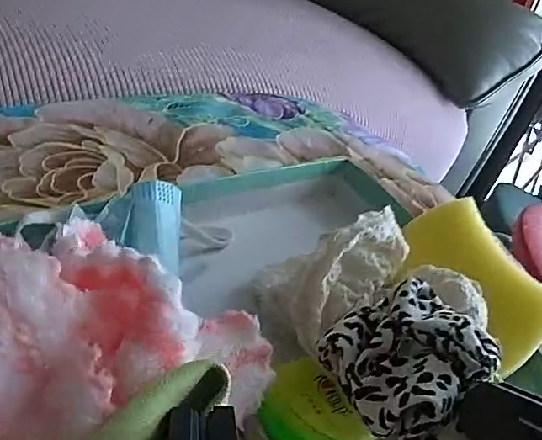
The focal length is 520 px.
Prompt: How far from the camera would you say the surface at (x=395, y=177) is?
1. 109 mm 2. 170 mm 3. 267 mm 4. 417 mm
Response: 4.

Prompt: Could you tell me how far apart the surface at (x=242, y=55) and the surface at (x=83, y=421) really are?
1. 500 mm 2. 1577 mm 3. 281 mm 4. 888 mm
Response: 1.

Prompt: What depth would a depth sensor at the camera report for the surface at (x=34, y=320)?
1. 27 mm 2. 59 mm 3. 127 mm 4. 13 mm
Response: 3.

